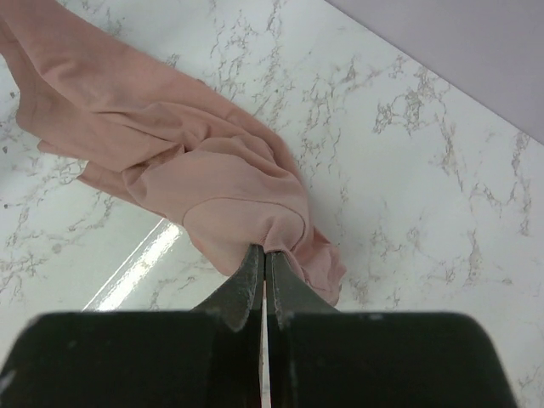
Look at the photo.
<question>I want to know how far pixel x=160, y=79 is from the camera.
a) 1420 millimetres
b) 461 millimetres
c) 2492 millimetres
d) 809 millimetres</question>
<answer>b</answer>
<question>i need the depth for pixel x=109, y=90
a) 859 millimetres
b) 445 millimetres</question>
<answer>b</answer>
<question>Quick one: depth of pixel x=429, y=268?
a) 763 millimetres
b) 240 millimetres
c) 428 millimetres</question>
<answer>c</answer>
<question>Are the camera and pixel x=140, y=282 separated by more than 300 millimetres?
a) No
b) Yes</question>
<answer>b</answer>
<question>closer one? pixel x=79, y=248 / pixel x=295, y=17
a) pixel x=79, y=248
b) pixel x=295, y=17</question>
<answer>a</answer>
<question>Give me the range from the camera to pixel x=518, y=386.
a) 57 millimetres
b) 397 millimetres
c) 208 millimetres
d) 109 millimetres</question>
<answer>b</answer>
